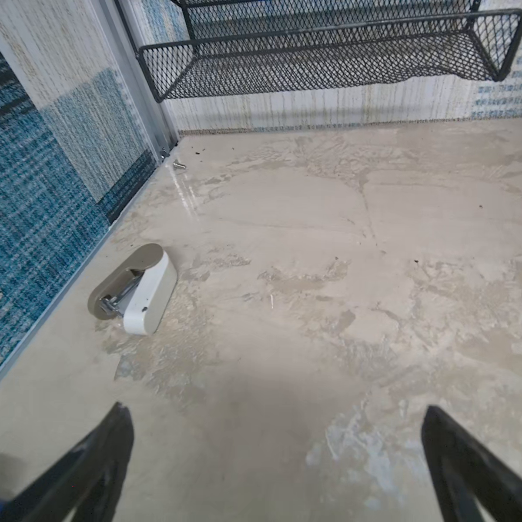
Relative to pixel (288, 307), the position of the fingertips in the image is lower.
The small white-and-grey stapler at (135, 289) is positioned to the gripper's left.
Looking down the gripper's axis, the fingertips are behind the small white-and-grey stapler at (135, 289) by 0.12 m.
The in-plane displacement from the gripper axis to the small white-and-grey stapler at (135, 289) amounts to 0.10 m left and 0.03 m down.
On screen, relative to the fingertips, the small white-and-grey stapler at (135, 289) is higher.
